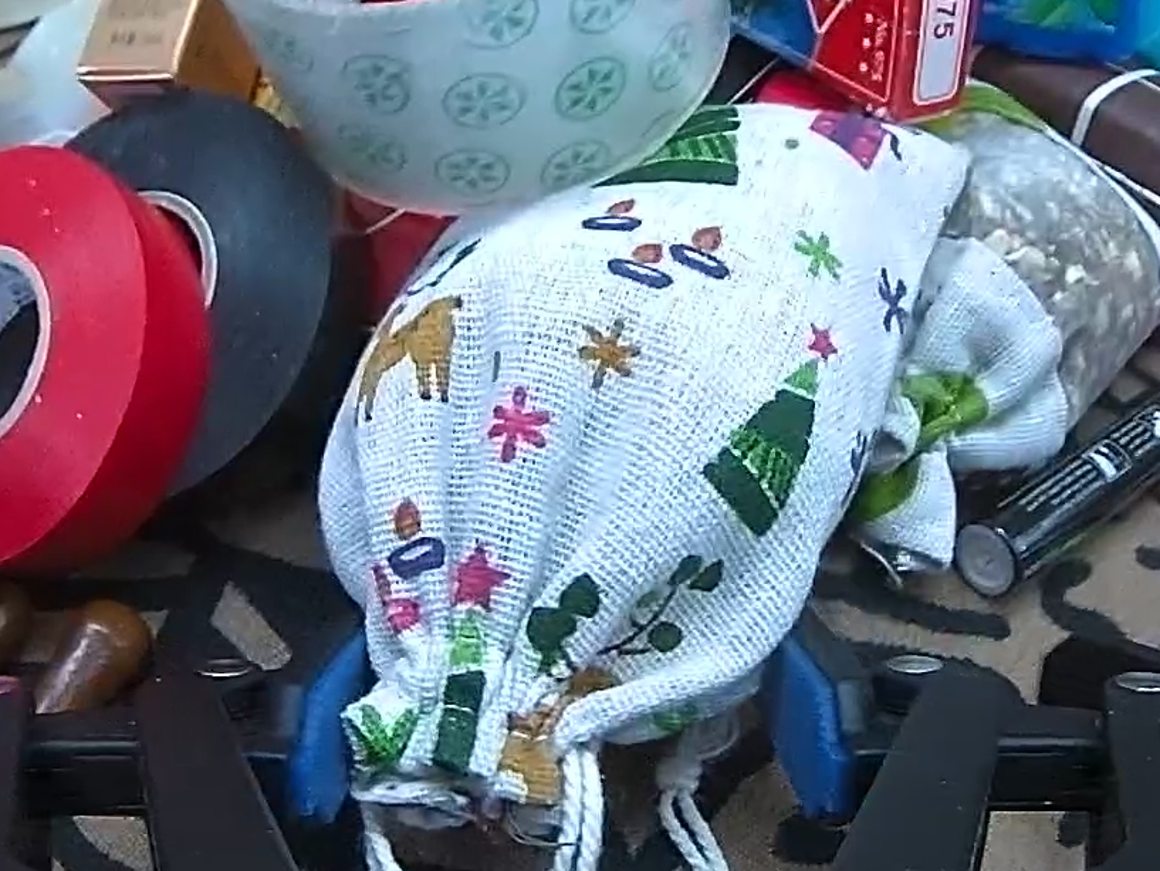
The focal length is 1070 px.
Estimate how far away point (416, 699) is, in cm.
12.0
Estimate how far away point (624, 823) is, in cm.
14.8
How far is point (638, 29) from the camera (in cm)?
16.4
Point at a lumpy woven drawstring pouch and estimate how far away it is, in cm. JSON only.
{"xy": [635, 397], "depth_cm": 13.3}
